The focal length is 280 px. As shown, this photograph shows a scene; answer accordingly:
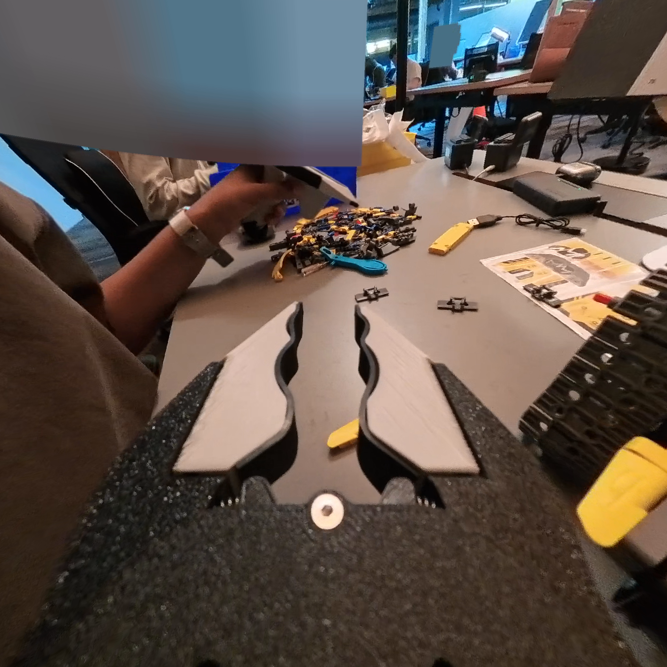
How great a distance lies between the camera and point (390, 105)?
3286 mm

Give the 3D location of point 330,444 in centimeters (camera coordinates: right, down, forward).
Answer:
(-0.2, 7.5, 18.9)

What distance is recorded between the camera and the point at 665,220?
0.353 meters

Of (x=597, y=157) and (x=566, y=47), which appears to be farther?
(x=597, y=157)

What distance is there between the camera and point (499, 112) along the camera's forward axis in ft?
8.585

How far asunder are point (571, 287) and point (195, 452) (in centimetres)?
35.8

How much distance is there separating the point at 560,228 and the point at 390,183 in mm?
378

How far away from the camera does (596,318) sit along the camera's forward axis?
24.8 cm

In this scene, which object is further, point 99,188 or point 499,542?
point 99,188

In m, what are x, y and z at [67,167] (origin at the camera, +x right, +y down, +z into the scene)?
(-0.871, -0.544, 0.916)

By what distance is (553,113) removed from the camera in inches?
66.46

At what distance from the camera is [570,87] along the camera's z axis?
28.9 centimetres

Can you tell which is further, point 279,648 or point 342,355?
point 342,355

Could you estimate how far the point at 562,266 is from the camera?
31.2cm

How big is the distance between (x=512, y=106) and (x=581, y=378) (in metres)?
2.654

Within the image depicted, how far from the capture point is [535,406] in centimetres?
15.7

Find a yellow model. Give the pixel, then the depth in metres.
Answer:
[595, 379], 0.133 metres

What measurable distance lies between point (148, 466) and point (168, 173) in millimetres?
1080
